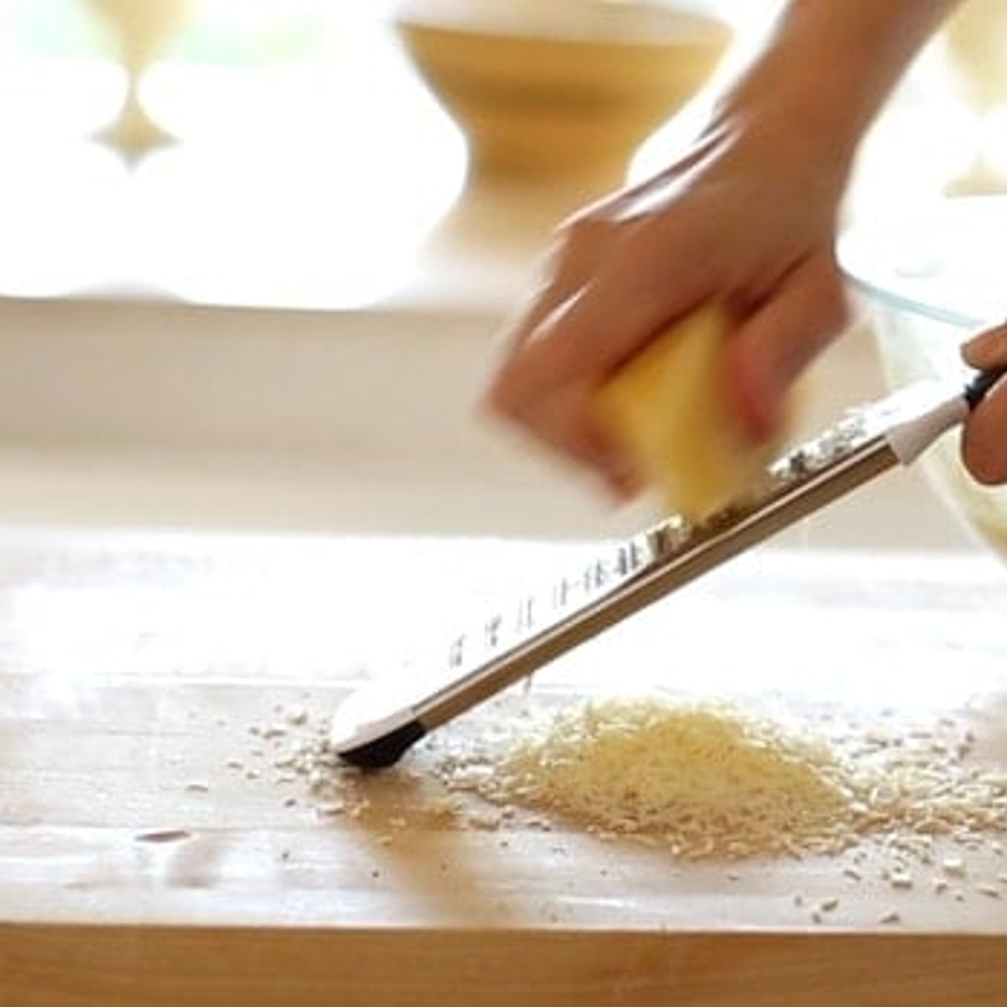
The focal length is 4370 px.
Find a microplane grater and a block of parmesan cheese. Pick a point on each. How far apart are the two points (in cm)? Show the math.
Microplane grater: pixel (639, 572), depth ~ 120.1 cm
Block of parmesan cheese: pixel (682, 416), depth ~ 118.4 cm
Difference in the image plane ~ 4.4 cm
Depth difference = 120.1 - 118.4 = 1.7 cm
Distance = sqrt(difference in the image plane**2 + depth difference**2) = sqrt(4.4**2 + 1.7**2) = 4.7 cm
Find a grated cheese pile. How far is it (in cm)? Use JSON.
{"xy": [794, 786], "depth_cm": 120.9}
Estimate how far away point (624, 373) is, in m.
1.20
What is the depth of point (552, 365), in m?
1.20
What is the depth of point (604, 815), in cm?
118.6
